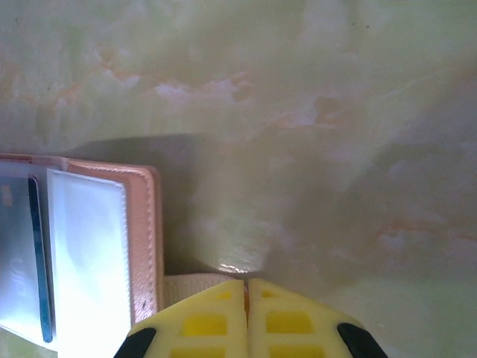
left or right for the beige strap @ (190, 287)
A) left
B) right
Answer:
A
